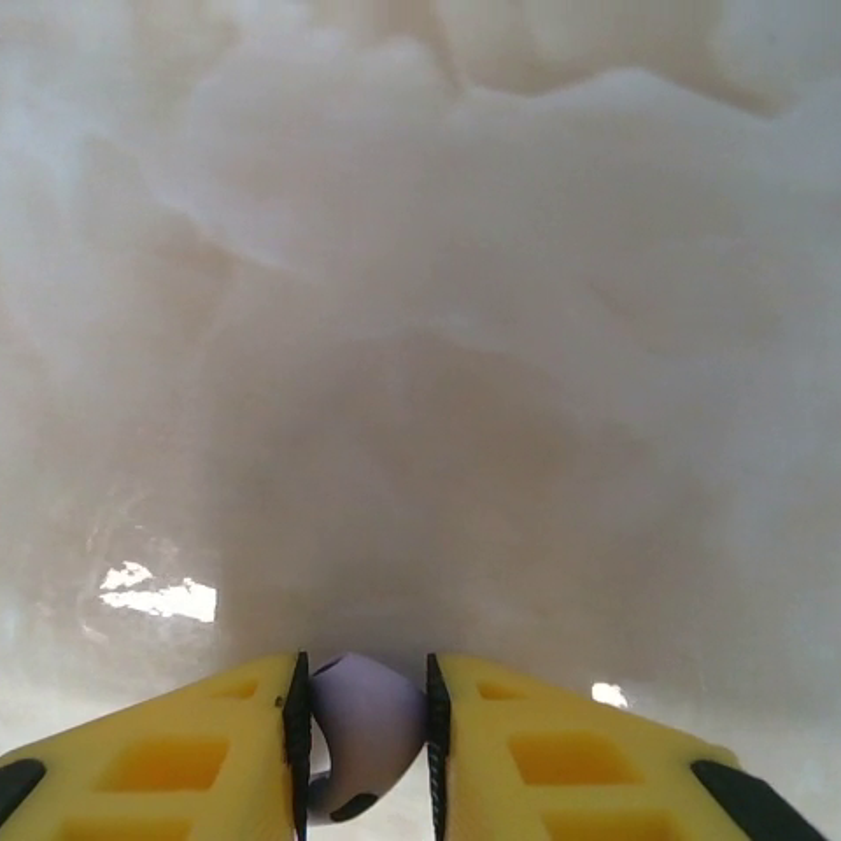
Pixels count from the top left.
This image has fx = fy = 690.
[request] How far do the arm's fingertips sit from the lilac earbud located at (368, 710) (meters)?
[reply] 0.005 meters.
